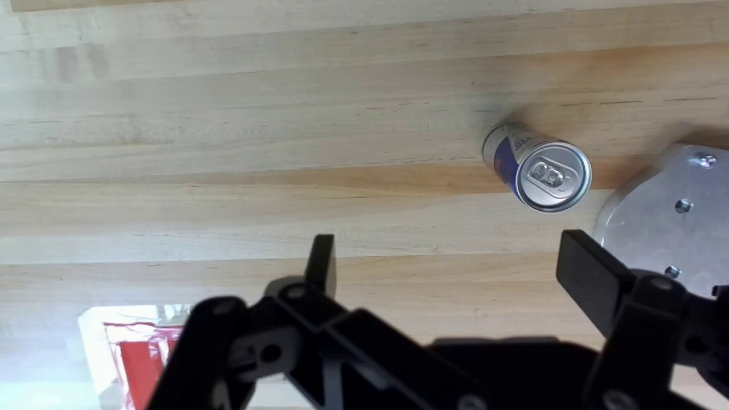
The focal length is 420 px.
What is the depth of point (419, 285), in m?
0.480
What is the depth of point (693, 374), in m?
0.474
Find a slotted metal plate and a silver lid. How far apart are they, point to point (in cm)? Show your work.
Slotted metal plate: pixel (667, 236), depth ≈ 41.7 cm
Silver lid: pixel (560, 191), depth ≈ 29.3 cm
Gap across the image ≈ 16.9 cm
Depth gap = 41.7 − 29.3 = 12.4 cm
Distance = √(gap across the image² + depth gap²) = √(16.9² + 12.4²) = 21.0 cm
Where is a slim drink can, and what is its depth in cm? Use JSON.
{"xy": [539, 167], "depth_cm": 28.9}
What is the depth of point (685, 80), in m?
0.396
